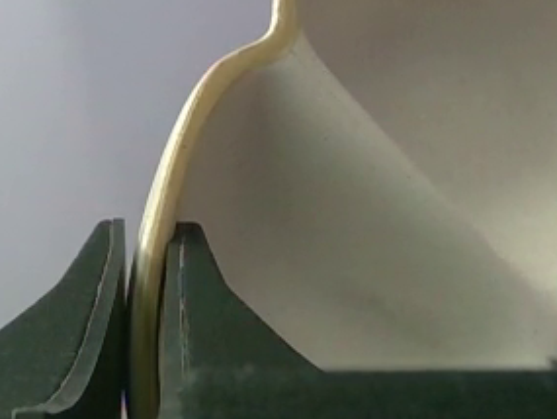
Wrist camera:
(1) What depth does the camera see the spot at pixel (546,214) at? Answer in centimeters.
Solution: Looks like 22.4 cm.
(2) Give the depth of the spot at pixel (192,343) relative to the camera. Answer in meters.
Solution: Looks like 0.087 m.
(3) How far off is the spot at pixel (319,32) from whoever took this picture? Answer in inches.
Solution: Around 7.3 in.
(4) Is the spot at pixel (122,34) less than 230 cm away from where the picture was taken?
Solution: yes
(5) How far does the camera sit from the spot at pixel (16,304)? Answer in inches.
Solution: That's 35.3 in.
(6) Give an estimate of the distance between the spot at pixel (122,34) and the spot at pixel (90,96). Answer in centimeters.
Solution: Close to 9.0 cm.
